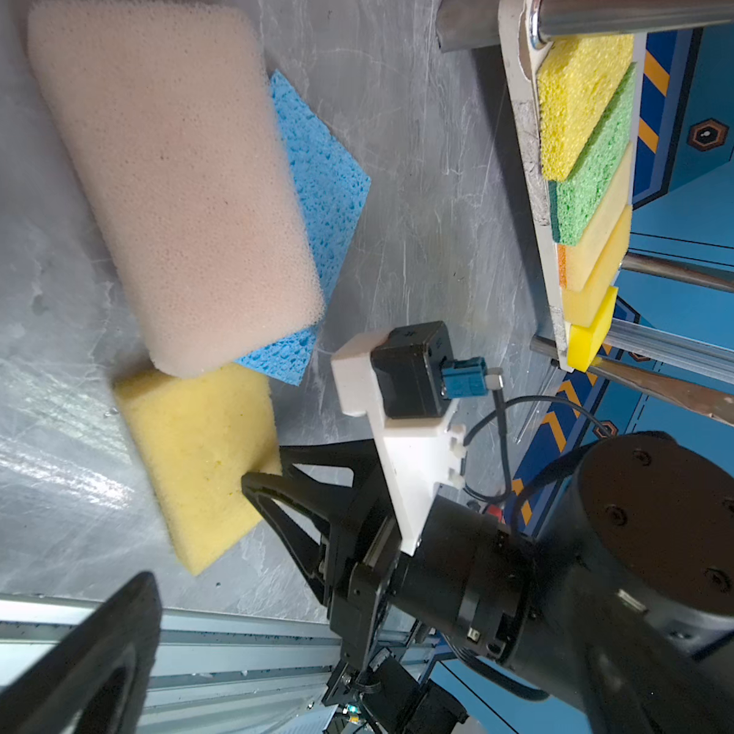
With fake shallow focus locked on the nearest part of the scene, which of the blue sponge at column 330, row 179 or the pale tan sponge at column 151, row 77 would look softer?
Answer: the blue sponge
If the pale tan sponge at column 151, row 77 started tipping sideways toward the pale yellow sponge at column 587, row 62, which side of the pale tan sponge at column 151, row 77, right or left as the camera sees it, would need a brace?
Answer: right
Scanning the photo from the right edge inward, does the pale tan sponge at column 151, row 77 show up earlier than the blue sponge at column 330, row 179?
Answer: no
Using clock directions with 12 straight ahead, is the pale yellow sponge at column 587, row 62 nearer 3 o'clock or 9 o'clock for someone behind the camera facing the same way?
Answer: 3 o'clock
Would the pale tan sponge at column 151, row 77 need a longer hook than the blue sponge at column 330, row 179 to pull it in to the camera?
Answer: no
